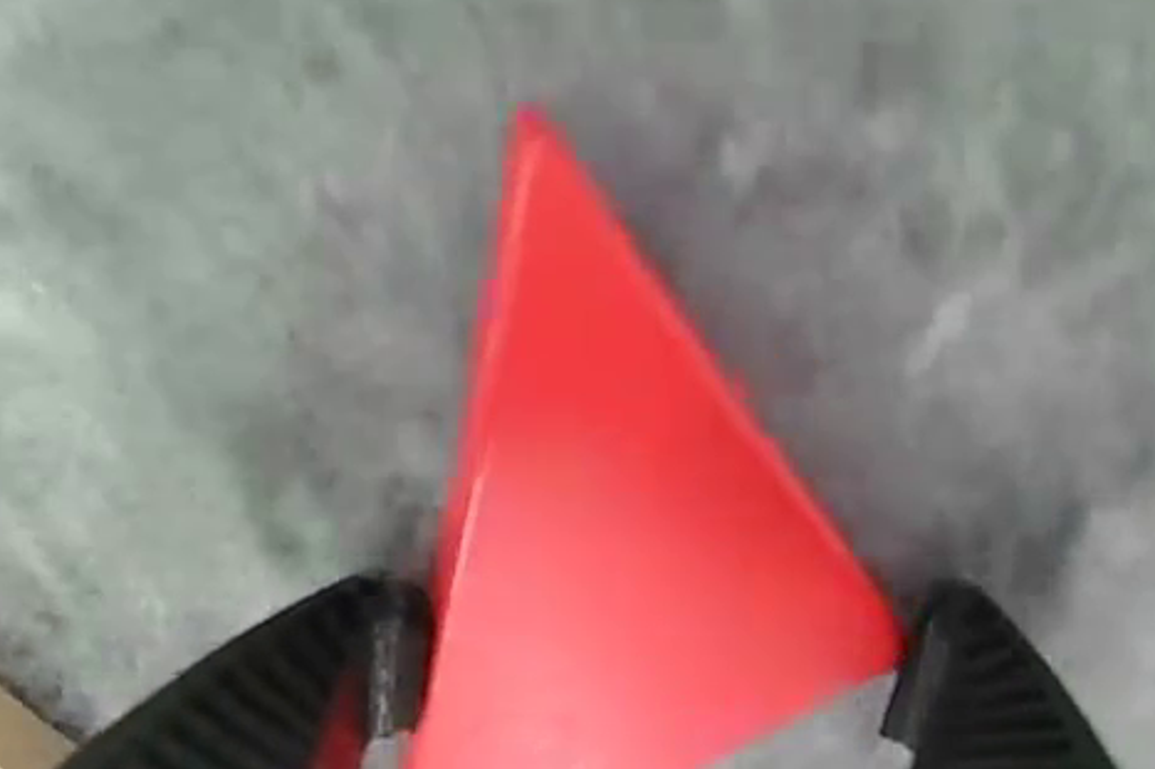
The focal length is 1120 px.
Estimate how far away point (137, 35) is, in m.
0.089
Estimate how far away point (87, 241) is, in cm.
9.8
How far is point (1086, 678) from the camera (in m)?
0.120
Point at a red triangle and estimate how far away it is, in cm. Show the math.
Location: (651, 597)
Edges: (449, 518), (874, 589)
Span in pixels = √((874 - 449)² + (589 - 518)²) = 431 px
True span ≈ 4.1 cm
Depth = focal length · true span / span in pixels = 1120 · 4.1 / 431 = 10.7 cm
